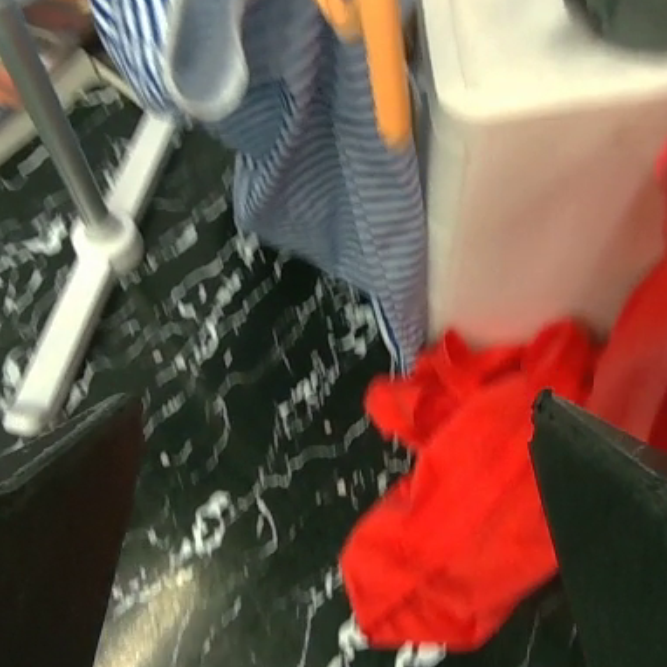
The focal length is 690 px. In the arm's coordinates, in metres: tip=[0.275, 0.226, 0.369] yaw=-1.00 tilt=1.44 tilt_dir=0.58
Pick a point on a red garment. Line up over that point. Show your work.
Red garment: at (454, 547)
Going straight down, the gripper lands at: (372, 646)
Gap right in the picture ~ 0.058 m
Gap up in the picture ~ 0.058 m
Picture right, in the arm's axes = (cos(yaw), sin(yaw)) = (cos(-1.00), sin(-1.00)) = (0.540, -0.841)
Picture up, in the arm's axes = (-sin(yaw), cos(yaw)) = (0.841, 0.540)
Move = gap right * picture right + gap up * picture up = 0.058 * (0.540, -0.841) + 0.058 * (0.841, 0.540) = (0.080, -0.017) m
Target = tip + move = (0.275, 0.226) + (0.080, -0.017) = (0.355, 0.209) m
Length of the move = sqrt(0.080**2 + (-0.017)**2) = 0.082 m
Lined up already (within 0.02 m)? 0.082 >= 0.02, so no
